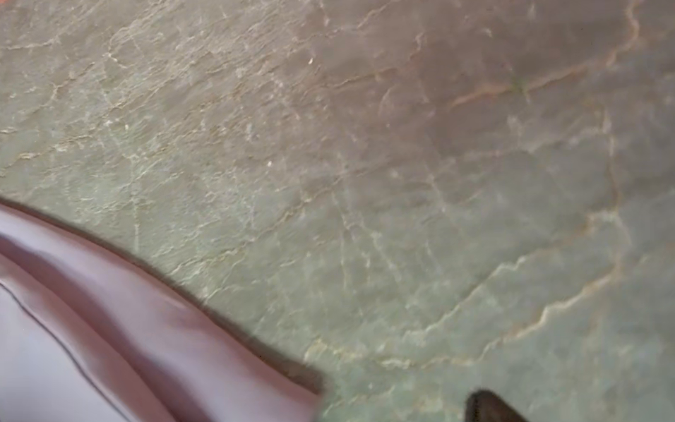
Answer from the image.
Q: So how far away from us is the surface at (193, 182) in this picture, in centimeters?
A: 28.0 cm
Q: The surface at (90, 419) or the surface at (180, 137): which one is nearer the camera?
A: The surface at (90, 419)
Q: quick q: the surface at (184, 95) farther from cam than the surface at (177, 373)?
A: Yes
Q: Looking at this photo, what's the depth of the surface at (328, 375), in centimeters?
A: 24.3 cm
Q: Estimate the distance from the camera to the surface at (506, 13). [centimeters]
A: 26.1 cm
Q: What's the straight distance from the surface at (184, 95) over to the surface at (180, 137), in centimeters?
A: 2.8 cm
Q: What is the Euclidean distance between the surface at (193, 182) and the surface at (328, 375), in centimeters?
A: 12.6 cm
